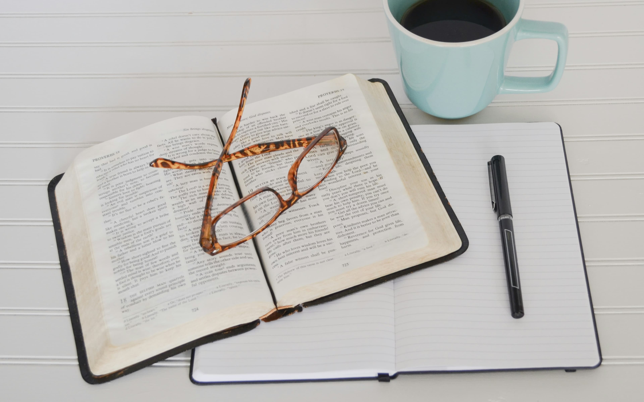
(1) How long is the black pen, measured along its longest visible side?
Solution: 12.3 centimetres.
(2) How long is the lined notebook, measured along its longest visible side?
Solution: 29.8 centimetres.
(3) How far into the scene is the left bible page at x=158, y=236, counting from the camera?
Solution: 48.7 centimetres.
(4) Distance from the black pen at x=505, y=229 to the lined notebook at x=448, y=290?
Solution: 6.4 centimetres.
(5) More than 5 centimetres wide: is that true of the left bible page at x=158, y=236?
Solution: Yes.
